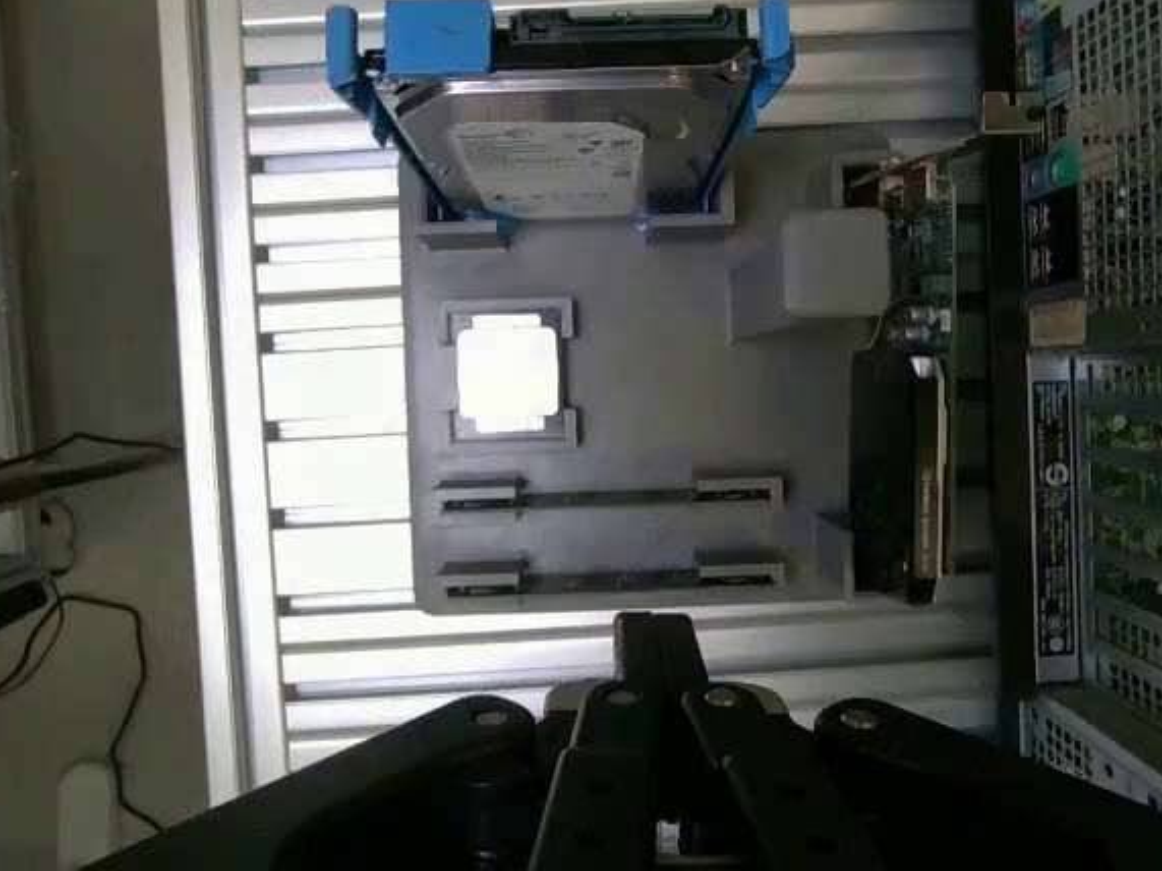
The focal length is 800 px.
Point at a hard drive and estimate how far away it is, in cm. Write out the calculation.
Location: (550, 117)
Edges: (365, 114), (758, 109)
Apparent span = sqrt((758 - 365)^2 + (114 - 109)^2) = 393 px
True span ≈ 10.9 cm
Distance = focal length * true span / apparent span = 800 * 10.9 / 393 = 22.2 cm
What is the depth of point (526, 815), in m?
0.098
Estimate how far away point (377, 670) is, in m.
0.362
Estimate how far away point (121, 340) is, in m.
1.183
